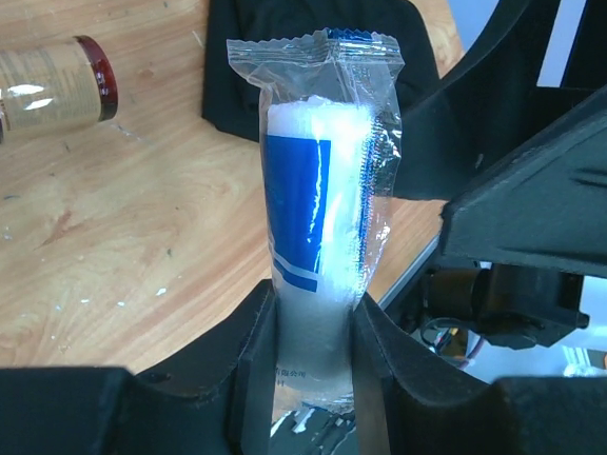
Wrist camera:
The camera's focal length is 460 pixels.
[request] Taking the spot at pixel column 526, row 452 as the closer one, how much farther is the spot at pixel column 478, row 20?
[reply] 550 mm
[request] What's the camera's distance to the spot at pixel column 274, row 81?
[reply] 116 mm
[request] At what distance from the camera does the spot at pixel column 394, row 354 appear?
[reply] 87 mm
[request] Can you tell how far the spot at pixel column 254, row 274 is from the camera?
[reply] 343 mm
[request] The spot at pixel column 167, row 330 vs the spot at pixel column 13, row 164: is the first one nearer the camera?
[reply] no
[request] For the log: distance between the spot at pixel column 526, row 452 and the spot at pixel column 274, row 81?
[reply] 103 mm
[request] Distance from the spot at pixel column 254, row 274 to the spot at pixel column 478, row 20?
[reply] 463 mm
